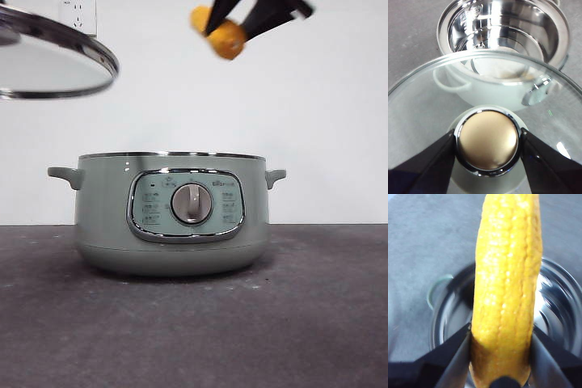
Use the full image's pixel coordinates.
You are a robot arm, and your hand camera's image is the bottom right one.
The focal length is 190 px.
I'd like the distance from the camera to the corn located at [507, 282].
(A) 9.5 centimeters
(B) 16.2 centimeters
A
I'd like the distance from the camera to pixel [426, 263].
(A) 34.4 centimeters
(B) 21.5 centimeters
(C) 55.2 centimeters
C
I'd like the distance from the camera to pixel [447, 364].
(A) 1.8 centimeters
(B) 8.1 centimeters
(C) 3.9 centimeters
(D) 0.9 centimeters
B
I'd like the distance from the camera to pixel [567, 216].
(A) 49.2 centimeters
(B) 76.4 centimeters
A
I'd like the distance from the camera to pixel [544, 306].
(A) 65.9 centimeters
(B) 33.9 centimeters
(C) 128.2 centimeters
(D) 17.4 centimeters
B
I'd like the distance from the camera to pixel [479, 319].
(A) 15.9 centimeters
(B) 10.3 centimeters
B
